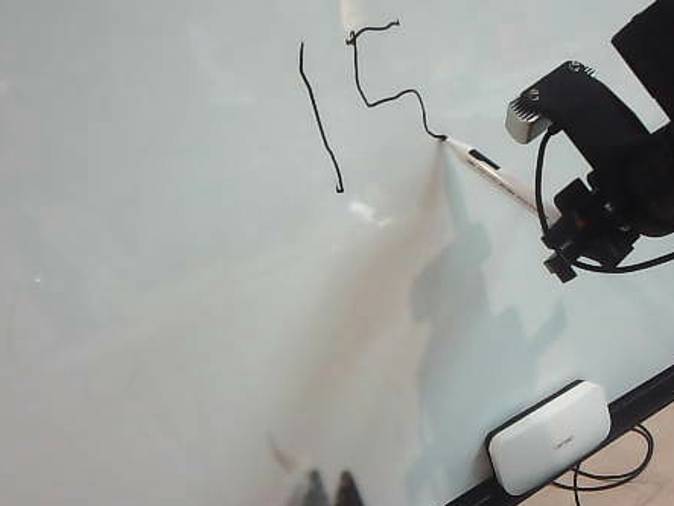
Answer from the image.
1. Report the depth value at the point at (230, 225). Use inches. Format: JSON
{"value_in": 20.2}
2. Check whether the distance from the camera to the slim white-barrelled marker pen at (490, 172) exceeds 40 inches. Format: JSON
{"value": false}
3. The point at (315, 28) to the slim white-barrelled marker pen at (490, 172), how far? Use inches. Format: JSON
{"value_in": 7.4}
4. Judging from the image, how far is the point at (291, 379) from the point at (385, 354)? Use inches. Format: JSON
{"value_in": 3.3}
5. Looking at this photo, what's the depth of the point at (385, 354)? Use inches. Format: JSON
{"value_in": 23.0}
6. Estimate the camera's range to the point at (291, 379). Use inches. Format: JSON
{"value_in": 21.9}
